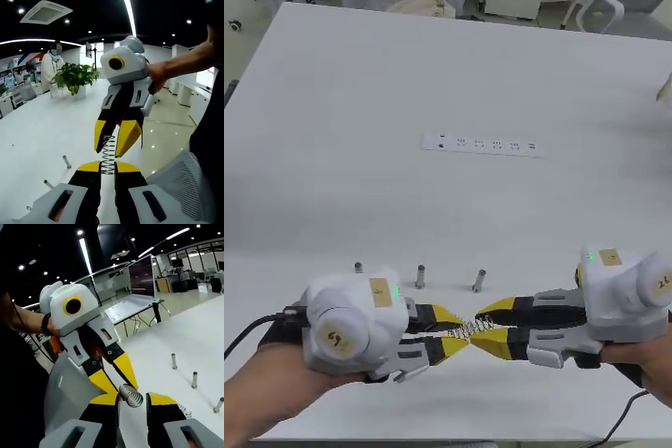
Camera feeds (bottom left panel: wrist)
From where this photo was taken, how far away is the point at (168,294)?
4340mm

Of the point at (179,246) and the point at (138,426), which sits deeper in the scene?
the point at (179,246)

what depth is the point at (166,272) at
4452mm

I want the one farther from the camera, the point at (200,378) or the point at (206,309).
the point at (206,309)

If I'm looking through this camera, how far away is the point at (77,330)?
186mm

